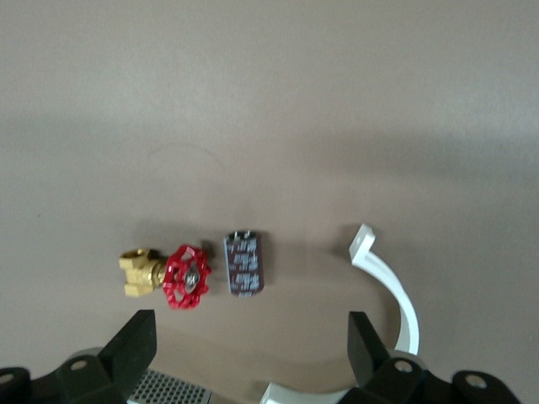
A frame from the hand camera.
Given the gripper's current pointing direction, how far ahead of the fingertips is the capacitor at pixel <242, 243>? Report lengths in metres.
0.086

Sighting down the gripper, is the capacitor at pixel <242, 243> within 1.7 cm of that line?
no

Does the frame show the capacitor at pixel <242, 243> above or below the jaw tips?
above

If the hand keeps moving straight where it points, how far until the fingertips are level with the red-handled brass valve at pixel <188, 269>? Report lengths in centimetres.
8.5

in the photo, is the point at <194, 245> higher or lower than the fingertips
higher

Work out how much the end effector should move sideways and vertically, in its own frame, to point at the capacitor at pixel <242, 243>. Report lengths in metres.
left: 0.013, then up: 0.026

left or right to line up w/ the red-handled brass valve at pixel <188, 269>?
left

